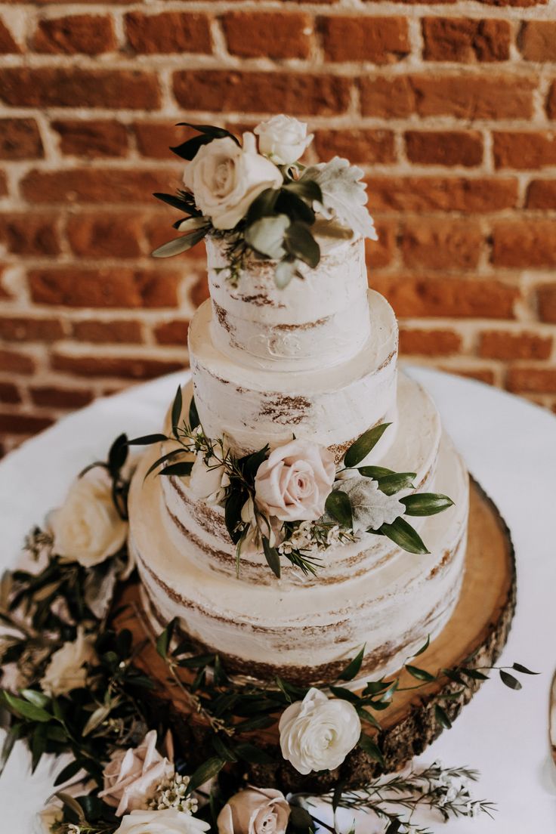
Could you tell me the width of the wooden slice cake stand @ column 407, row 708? About 34.3 cm, judging by the image.
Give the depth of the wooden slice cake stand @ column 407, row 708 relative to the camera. It's about 109.4 cm away.
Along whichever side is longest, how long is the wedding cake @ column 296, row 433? Roughly 46.8 cm.
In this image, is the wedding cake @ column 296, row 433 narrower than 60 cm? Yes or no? yes
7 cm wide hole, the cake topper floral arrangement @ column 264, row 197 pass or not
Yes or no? no
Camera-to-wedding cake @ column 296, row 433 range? It's roughly 98.8 cm from the lens.
